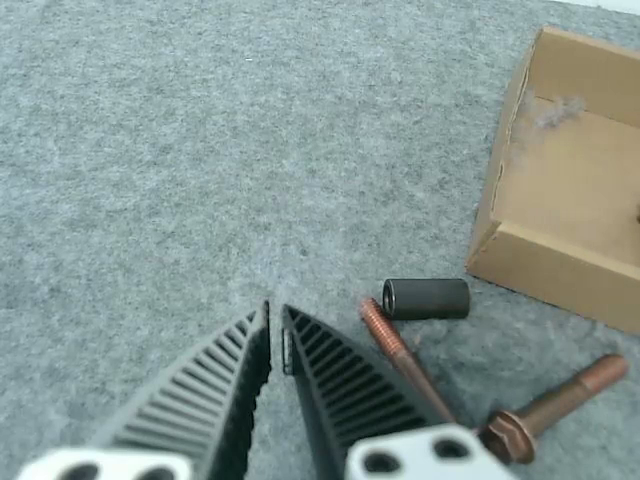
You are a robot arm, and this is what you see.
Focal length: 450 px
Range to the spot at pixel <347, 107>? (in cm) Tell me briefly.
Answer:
Estimated at 26.5 centimeters.
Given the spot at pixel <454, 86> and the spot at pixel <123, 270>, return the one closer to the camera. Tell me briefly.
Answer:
The spot at pixel <123, 270>.
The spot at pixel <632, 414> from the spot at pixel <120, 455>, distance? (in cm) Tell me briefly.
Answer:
Looks like 19.4 centimeters.
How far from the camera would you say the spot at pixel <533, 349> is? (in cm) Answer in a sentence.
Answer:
Its depth is about 18.6 centimeters.
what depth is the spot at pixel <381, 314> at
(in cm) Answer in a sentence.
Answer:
That's 18.8 centimeters.
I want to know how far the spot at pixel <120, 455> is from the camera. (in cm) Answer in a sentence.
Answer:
I'd say 7.2 centimeters.
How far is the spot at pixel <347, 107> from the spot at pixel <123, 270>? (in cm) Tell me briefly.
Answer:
Estimated: 15.2 centimeters.
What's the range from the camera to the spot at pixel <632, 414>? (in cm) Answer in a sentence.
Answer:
The spot at pixel <632, 414> sits about 18.0 centimeters away.
